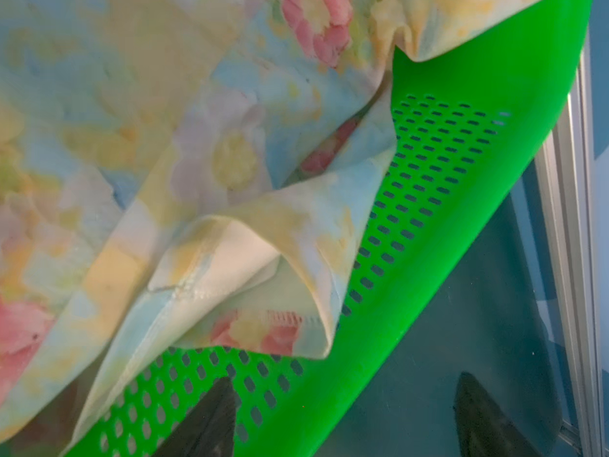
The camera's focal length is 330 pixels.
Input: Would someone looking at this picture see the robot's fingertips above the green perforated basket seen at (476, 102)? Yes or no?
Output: No.
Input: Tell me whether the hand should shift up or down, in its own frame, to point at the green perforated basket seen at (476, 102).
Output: The gripper should go up.
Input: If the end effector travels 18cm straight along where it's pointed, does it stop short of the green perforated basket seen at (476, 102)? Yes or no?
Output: no
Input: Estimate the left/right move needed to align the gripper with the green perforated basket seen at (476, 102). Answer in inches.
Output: Just about 3.0in to the right.
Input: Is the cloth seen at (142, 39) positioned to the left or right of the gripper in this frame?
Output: The answer is left.
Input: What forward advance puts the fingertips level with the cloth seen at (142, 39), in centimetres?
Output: I'd say 6.1cm.
